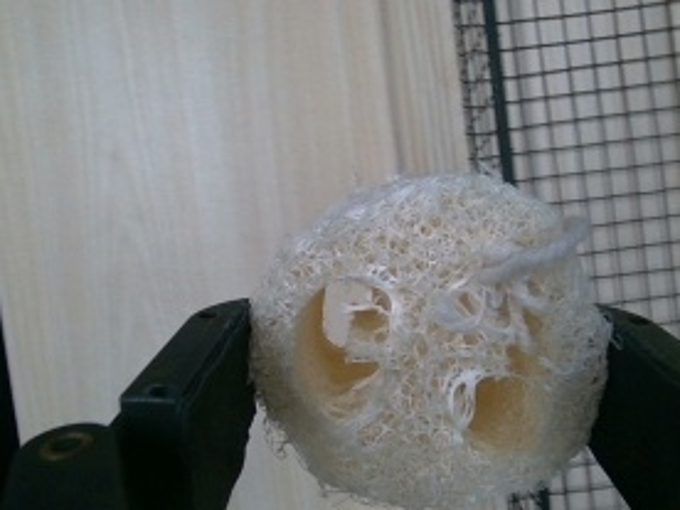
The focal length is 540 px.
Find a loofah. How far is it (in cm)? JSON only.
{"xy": [432, 331], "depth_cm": 7.5}
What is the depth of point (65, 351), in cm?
27.0
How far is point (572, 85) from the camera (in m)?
0.262
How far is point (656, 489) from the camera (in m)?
0.071
